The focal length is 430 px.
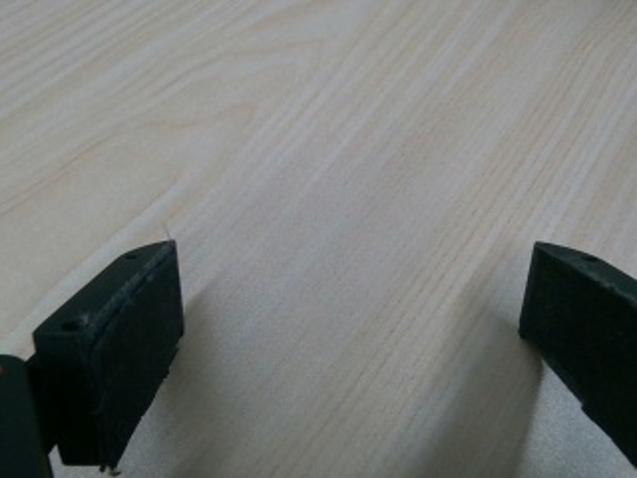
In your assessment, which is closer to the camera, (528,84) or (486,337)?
(486,337)

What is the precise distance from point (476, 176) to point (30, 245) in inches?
4.82

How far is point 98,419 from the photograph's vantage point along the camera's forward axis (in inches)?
2.40

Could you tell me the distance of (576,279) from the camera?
0.250 ft

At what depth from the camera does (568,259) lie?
0.261 ft

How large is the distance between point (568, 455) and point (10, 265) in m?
0.137

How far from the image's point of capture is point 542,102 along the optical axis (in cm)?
13.7

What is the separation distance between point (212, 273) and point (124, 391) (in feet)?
0.145

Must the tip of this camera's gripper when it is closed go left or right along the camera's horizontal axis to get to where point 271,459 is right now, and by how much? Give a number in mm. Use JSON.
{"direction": "left", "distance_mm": 19}

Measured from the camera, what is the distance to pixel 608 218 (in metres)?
0.117

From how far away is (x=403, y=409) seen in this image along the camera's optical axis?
9.4cm

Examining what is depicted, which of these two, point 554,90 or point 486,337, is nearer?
point 486,337

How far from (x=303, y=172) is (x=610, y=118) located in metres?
0.098

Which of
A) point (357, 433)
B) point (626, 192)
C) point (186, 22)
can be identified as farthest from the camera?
point (186, 22)

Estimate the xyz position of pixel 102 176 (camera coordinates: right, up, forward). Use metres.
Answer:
(-0.062, 0.018, 0.122)

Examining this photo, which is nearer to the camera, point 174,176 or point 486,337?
point 486,337

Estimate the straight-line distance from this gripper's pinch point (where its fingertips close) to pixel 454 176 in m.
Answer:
0.040

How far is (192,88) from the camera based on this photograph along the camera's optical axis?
138 millimetres

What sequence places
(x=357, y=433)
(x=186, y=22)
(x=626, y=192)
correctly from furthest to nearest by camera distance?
(x=186, y=22) > (x=626, y=192) > (x=357, y=433)

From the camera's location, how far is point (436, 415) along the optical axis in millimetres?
93

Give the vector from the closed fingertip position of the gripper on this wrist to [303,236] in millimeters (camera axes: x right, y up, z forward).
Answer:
(-13, 7, 1)

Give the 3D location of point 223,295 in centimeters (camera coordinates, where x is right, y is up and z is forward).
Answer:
(-2.3, -1.4, 10.5)

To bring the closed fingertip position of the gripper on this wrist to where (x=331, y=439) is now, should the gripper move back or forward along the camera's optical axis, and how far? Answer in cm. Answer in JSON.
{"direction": "back", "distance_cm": 2.2}

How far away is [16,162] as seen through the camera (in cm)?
12.4

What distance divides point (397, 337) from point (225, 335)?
0.040 meters

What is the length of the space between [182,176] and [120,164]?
0.75 inches

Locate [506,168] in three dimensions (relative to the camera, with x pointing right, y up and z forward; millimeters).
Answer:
(54, 20, 125)
